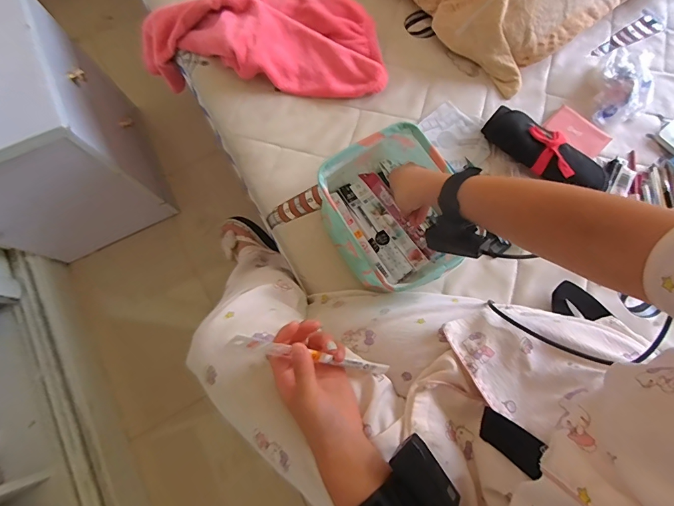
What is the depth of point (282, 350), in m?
0.373
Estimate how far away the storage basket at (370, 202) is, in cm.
55.4
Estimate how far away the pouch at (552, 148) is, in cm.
62.7
